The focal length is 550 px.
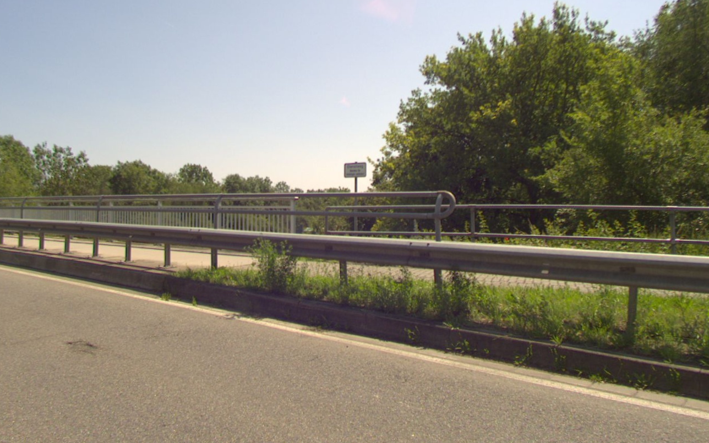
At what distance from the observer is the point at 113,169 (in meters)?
68.6

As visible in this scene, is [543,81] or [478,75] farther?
[543,81]

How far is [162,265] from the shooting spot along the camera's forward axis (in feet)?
33.3

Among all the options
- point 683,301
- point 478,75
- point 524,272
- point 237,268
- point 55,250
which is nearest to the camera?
point 524,272

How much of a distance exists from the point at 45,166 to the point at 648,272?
61228 mm

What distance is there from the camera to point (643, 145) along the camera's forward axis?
16.3 m

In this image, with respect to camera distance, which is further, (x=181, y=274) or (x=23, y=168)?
(x=23, y=168)

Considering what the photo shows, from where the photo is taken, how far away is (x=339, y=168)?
12.8 meters

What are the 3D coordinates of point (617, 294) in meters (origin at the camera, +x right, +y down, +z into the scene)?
(2.87, 0.76, 6.39)

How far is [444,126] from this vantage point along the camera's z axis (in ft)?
92.0

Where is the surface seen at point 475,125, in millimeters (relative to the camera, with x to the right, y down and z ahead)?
(5409, -4260, 25254)

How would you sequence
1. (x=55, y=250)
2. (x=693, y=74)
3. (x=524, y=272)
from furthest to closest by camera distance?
(x=693, y=74) → (x=55, y=250) → (x=524, y=272)

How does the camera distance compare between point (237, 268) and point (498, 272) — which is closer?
point (498, 272)

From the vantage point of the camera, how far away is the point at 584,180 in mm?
16058

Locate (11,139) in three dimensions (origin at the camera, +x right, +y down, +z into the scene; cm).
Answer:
(-3264, -755, 4908)

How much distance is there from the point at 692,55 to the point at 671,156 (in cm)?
884

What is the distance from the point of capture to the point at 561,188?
17.5m

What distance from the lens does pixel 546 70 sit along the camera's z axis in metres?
27.5

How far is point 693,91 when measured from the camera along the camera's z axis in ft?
71.4

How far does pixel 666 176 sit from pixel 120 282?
46.3 feet

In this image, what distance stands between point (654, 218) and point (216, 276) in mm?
13342

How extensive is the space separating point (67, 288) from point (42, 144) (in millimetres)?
55725

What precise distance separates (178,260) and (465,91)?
1524 centimetres
